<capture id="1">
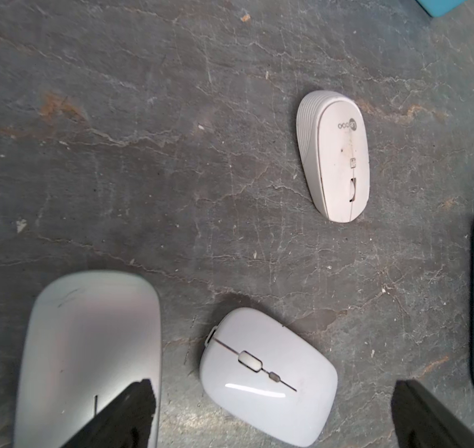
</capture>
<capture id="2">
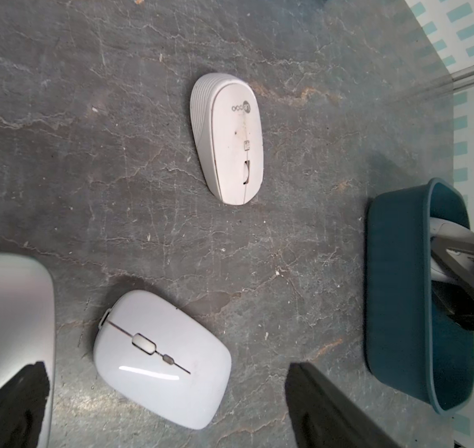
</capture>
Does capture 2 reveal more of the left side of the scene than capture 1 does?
No
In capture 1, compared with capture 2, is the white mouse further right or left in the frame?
Right
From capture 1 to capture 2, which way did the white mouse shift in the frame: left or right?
Left
